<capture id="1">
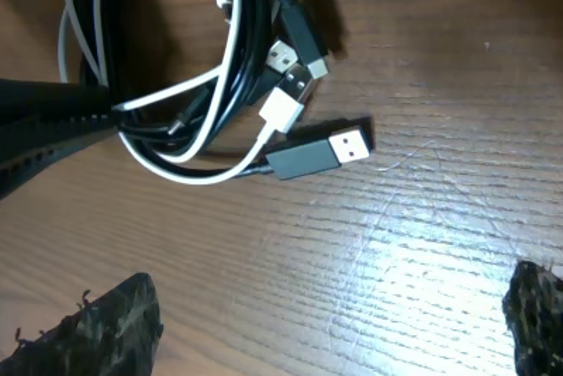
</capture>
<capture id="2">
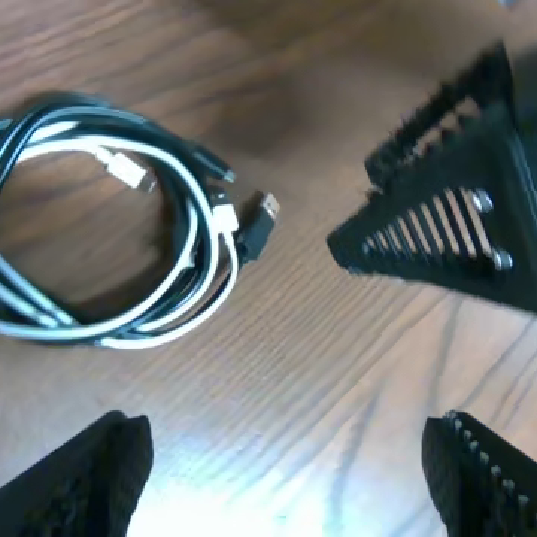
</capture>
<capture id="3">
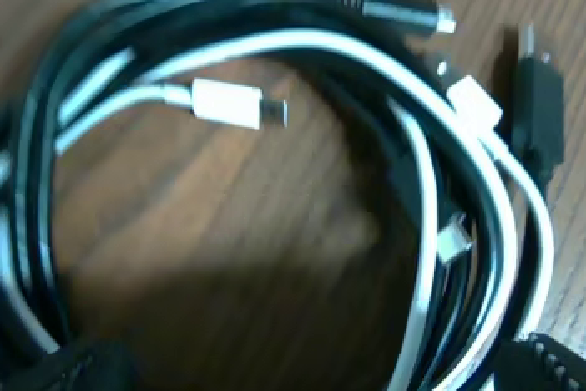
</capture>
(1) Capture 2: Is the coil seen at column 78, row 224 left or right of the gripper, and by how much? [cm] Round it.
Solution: Left: 10 cm
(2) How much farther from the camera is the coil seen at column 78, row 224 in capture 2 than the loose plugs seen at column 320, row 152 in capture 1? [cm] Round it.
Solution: 6 cm
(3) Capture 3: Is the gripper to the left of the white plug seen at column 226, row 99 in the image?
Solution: No
